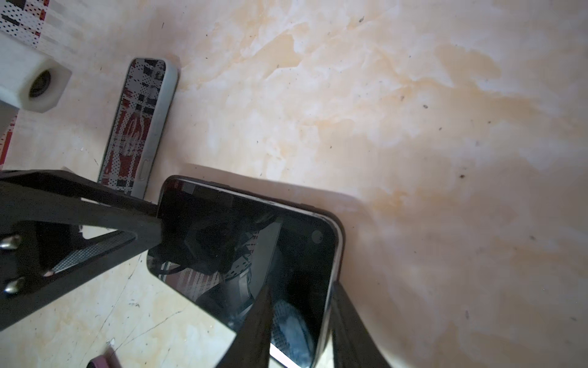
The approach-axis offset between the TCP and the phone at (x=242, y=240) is 3.6 centimetres.
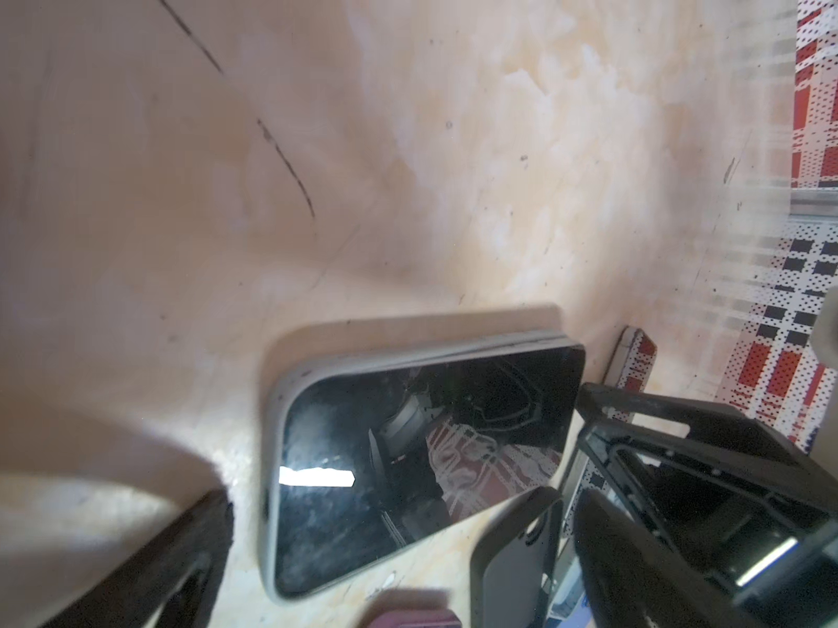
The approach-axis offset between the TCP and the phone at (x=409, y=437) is 2.7 centimetres.
